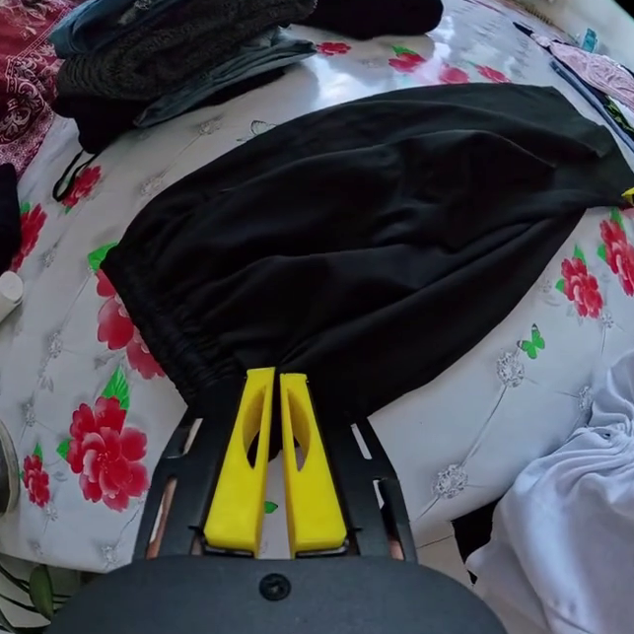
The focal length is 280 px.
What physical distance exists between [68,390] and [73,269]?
184mm

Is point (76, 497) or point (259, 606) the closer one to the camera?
point (259, 606)

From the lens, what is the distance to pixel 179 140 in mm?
365

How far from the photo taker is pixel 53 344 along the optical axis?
0.952 feet

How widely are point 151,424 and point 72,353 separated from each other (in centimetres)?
17.1

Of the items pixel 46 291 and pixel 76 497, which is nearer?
pixel 76 497

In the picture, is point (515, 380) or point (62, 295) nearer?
point (515, 380)

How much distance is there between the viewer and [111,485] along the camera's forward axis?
0.237 meters

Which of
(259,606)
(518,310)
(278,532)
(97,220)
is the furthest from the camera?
(97,220)

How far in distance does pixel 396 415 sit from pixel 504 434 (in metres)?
0.127

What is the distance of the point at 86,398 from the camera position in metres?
0.271

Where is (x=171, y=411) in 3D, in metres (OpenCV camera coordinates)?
(-0.159, 0.099, 0.262)

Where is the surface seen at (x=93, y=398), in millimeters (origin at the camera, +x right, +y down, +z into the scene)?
(-287, 94, 270)

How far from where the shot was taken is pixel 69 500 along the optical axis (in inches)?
8.98

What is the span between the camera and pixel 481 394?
0.841ft

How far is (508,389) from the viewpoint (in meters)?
0.256

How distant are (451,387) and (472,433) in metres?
0.054

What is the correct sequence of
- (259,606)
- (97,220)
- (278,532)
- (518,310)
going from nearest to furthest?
(259,606), (278,532), (518,310), (97,220)

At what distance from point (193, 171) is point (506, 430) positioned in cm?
50.1

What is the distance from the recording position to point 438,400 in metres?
0.257

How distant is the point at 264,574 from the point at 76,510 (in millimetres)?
426

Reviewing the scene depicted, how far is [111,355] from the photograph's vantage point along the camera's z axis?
28.3cm

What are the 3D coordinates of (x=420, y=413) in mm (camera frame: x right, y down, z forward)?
(104, 91, 254)
